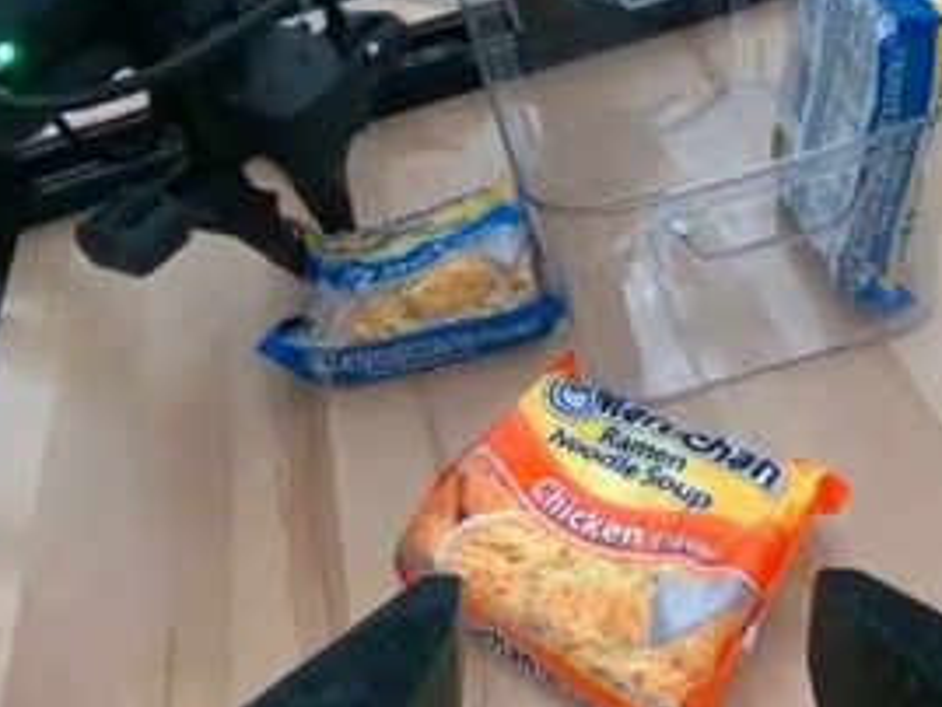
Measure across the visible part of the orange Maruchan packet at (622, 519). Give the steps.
Actual span: about 10.2 cm
Opposite edges: (539, 674), (674, 425)
Span in the image = sqrt((674 - 539)^2 + (674 - 425)^2) = 283 px
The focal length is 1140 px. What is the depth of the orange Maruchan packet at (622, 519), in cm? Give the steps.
Depth = focal length * actual span / span in the image = 1140 * 10.2 / 283 = 41.1 cm
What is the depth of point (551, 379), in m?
0.437
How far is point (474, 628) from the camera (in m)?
0.393
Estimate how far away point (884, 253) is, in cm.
43.5
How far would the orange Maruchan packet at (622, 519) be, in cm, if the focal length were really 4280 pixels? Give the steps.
Depth = focal length * actual span / span in the image = 4280 * 10.2 / 283 = 154.3 cm
